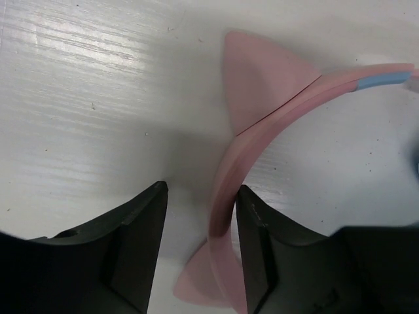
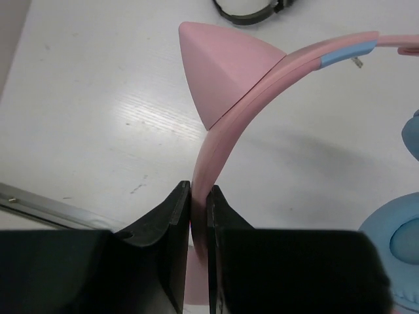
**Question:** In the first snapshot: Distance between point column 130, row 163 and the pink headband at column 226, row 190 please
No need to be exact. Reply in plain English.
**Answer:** Straight-line distance, point column 130, row 163 to the pink headband at column 226, row 190: 2 inches.

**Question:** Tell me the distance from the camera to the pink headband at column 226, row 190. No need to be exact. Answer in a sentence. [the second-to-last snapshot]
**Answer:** The pink headband at column 226, row 190 has a depth from the camera of 5 inches.

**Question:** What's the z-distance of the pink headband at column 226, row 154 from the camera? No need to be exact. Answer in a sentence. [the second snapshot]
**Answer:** The pink headband at column 226, row 154 lies at roughly 5 inches from the camera.

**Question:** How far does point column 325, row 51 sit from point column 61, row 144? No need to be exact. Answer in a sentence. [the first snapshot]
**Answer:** The straight-line distance between point column 61, row 144 and point column 325, row 51 is 6 inches.

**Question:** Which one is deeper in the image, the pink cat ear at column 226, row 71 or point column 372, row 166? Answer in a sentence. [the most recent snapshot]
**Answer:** Of point column 372, row 166 and the pink cat ear at column 226, row 71, the camera is farther from point column 372, row 166.

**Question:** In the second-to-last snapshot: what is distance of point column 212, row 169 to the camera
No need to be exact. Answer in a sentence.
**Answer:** The range from the camera to point column 212, row 169 is 6 inches.

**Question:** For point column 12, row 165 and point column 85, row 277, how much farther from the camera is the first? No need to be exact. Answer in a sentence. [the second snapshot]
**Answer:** With point column 85, row 277 set to zero depth, point column 12, row 165 sits at 16 inches.

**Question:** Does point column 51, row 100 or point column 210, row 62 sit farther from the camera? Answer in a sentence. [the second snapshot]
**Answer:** Looking at point column 51, row 100 and point column 210, row 62, the one further back is point column 51, row 100.

